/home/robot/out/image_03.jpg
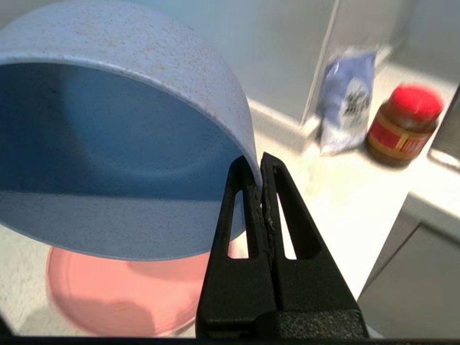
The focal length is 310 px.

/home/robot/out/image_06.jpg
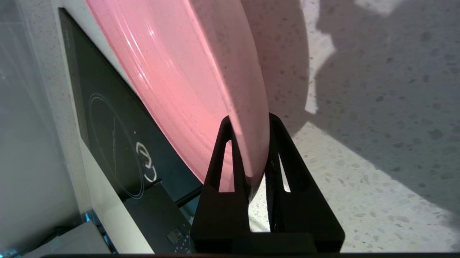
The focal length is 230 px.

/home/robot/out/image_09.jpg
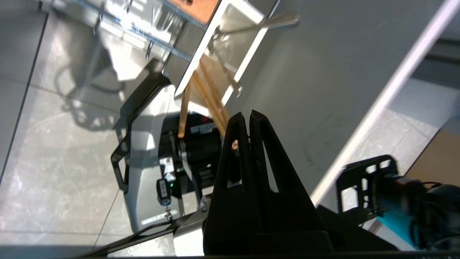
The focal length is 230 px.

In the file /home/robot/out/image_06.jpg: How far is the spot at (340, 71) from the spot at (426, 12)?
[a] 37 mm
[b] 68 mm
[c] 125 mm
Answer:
[a] 37 mm
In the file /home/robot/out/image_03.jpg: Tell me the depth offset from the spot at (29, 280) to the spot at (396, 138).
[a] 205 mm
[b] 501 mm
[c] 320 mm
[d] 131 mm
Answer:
[d] 131 mm
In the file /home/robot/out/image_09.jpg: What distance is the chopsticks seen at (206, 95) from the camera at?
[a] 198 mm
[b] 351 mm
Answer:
[b] 351 mm
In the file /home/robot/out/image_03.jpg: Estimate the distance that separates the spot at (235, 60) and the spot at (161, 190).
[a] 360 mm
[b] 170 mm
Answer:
[a] 360 mm
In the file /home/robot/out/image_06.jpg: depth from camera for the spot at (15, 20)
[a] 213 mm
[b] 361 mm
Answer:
[b] 361 mm
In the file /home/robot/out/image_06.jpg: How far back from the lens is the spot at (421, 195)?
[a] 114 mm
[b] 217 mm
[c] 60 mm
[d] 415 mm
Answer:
[a] 114 mm
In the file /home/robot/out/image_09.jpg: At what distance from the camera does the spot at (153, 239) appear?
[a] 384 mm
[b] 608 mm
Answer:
[a] 384 mm
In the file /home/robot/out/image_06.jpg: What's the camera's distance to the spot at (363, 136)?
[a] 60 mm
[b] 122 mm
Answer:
[b] 122 mm
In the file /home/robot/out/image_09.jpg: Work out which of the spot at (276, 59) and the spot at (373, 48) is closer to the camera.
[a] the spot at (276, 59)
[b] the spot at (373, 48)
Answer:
[b] the spot at (373, 48)
